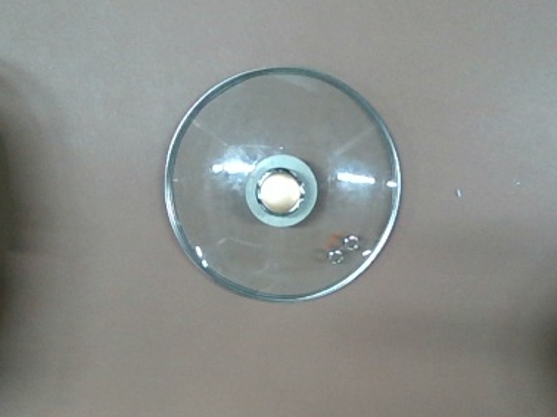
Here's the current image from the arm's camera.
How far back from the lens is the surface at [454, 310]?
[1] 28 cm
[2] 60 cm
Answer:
2
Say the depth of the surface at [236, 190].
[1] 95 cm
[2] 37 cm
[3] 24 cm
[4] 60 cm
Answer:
4
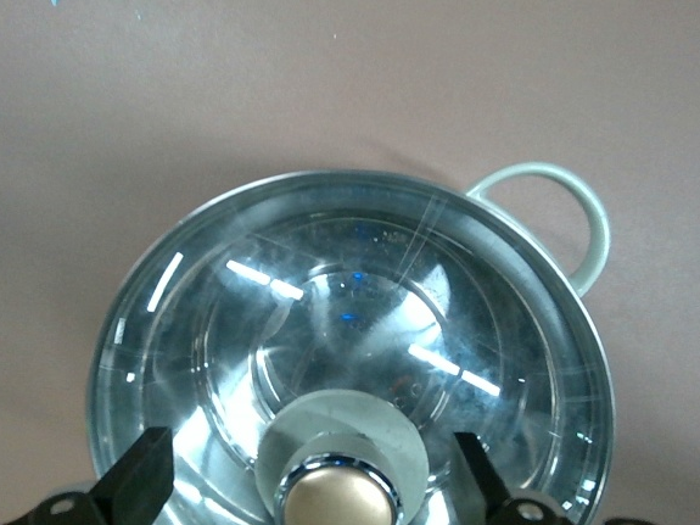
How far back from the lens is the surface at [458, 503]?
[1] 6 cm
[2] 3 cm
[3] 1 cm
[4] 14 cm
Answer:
4
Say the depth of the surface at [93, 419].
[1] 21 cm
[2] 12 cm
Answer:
1
